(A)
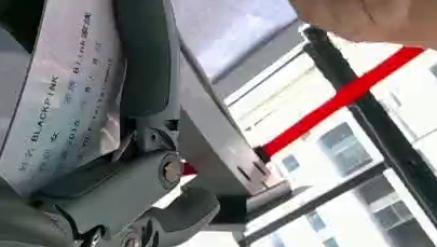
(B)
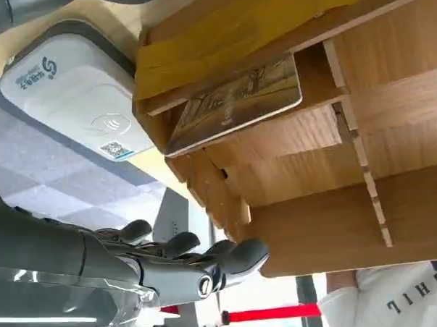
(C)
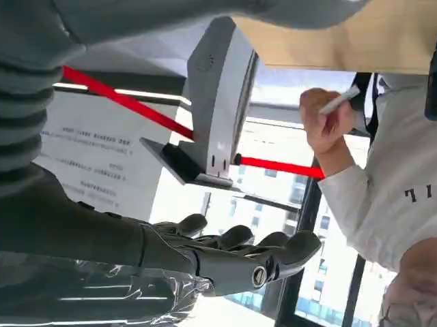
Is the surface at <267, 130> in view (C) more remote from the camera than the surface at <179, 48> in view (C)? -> Yes.
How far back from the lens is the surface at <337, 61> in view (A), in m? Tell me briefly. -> 3.62 m from the camera.
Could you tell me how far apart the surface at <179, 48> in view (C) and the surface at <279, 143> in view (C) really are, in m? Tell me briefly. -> Looks like 1.81 m.
